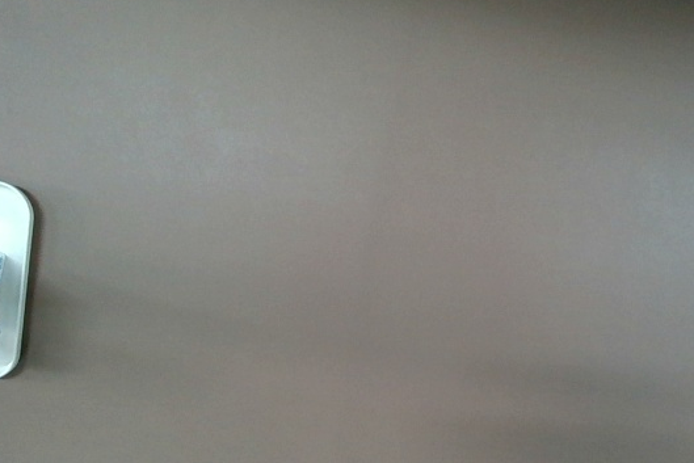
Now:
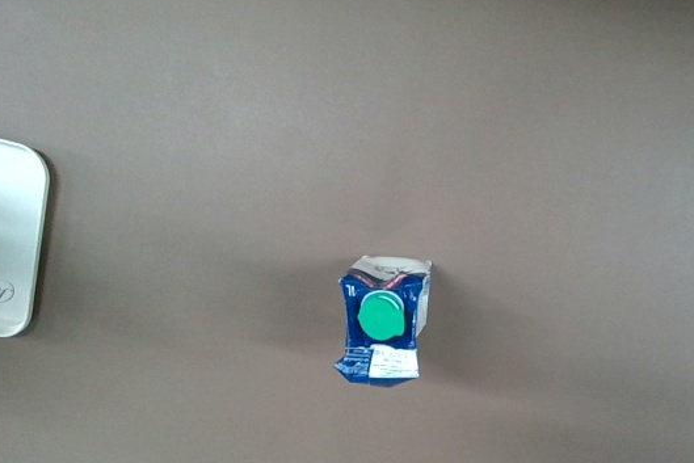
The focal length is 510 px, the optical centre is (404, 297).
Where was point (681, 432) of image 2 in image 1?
[672, 423]
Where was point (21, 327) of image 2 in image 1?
[10, 367]
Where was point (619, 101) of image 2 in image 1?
[593, 113]
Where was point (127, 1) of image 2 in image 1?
[107, 36]
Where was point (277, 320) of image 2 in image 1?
[274, 343]
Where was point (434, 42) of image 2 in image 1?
[415, 64]
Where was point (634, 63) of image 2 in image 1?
[604, 77]
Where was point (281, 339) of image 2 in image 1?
[279, 361]
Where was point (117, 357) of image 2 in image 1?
[112, 390]
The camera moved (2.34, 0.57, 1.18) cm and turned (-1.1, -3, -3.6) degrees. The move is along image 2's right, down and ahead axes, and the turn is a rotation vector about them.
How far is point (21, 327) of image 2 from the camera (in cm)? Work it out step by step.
In image 1: (10, 367)
Lens distortion: small
With the camera's turn undone = (10, 367) rotated by (1.1, 3, 3.6) degrees = (49, 332)
Shift in x = 49 − 21 = 28 px
Pixels from centre = 49 − 404 = -355 px
Depth = (focal length × move right − pixels from centre × move ahead) / shift = (510 × 2.34 − (-355) × 1.18) / 28 = (1193.4 − (-418.9)) / 28 = 1612.3 / 28 = 57.6 cm
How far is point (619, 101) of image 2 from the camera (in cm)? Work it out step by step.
In image 1: (593, 113)
Lens distortion: small
With the camera's turn undone = (593, 113) rotated by (1.1, 3, 3.6) degrees = (637, 111)
Shift in x = 637 − 619 = 18 px
Pixels from centre = 637 − 404 = 233 px
Depth = (focal length × move right − pixels from centre × move ahead) / shift = (510 × 2.34 − 233 × 1.18) / 18 = (1193.4 − 274.94) / 18 = 918.46 / 18 = 51.0 cm
